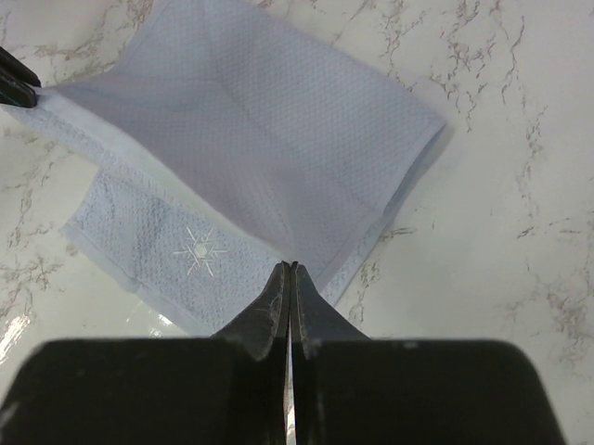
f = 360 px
<question>For this photo, is the spot at pixel (46, 288) or the spot at pixel (277, 189) closer to the camera? Reply in plain English.</question>
<answer>The spot at pixel (277, 189), it seems.</answer>
<question>What's the spatial distance between the spot at pixel (46, 288) and the spot at pixel (277, 189), in millimeters? Reply in plain English.</question>
<answer>Looks like 234 mm.</answer>
<question>Find the distance between the spot at pixel (484, 106) and the camera. (Unit: millimeters) Reply in plain English.</question>
<answer>Estimated at 271 mm.</answer>
<question>Now find how far the spot at pixel (458, 200) is from the spot at pixel (462, 49). (Unit: millimeters) Reply in plain English.</question>
<answer>approx 118 mm</answer>
